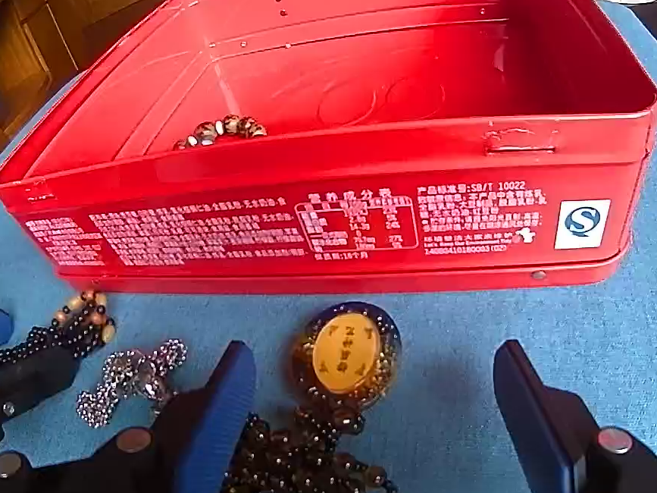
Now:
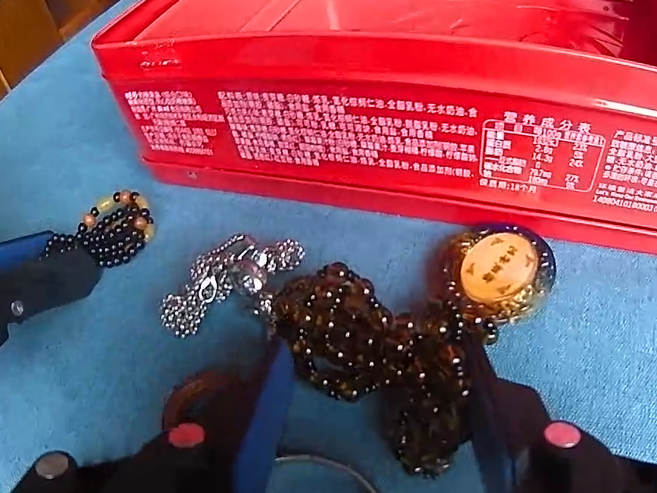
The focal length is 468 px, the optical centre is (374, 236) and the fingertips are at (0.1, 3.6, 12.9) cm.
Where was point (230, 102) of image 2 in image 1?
[100, 222]
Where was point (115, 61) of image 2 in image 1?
[10, 198]
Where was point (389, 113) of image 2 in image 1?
[217, 214]
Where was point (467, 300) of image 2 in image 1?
[330, 395]
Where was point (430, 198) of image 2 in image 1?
[280, 277]
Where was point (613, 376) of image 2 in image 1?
[468, 420]
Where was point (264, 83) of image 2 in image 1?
[119, 204]
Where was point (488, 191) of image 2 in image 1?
[326, 263]
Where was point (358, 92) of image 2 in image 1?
[190, 200]
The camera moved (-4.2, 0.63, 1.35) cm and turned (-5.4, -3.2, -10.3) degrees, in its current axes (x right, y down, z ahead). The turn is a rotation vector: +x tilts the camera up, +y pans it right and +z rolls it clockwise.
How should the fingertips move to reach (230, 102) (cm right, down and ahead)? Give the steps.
Same point in image 1: (100, 222)
Lens distortion: too large to triangulate
Depth ≈ 13.9 cm
Right of the camera ≈ -4.6 cm
Down from the camera ≈ -4.2 cm
From the fingertips = (right, down, depth) − fingertips = (-4.6, -4.2, 13.9) − (0.1, 3.6, 12.9) = (-4.7, -7.8, 1.0) cm
If I closed now, would that point be between the fingertips? no
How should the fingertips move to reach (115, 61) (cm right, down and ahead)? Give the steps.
Same point in image 1: (10, 198)
Lens distortion: too large to triangulate
Depth ≈ 13.6 cm
Right of the camera ≈ -9.0 cm
Down from the camera ≈ -6.1 cm
From the fingertips = (right, down, depth) − fingertips = (-9.0, -6.1, 13.6) − (0.1, 3.6, 12.9) = (-9.1, -9.7, 0.7) cm
If I closed now, would that point be between the fingertips? no
